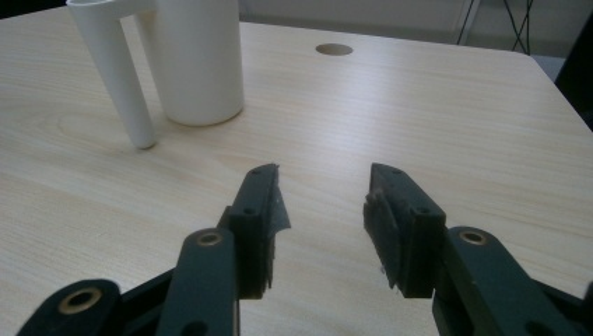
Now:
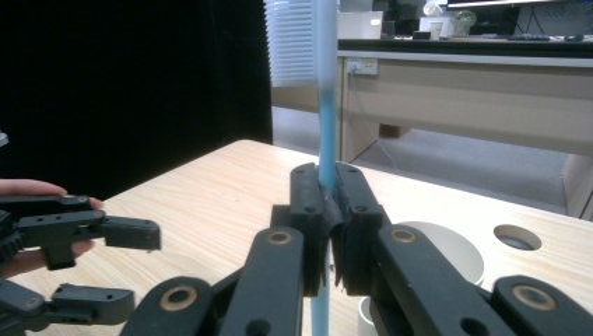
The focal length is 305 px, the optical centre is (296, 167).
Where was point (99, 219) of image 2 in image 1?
moved
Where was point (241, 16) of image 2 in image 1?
out of view
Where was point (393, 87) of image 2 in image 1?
out of view
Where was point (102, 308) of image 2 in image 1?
moved
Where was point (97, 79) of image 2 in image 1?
out of view
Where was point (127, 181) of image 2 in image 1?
out of view
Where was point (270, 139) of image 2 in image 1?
hidden
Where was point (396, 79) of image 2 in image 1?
out of view
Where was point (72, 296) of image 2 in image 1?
moved
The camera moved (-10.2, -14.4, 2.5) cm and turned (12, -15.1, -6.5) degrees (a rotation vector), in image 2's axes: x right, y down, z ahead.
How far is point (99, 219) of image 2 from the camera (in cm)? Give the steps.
Match in image 1: it moved, so can't triangulate
Depth ~ 21.7 cm
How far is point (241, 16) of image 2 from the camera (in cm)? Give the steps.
Match in image 1: out of view, so can't triangulate
Depth ~ 128.9 cm
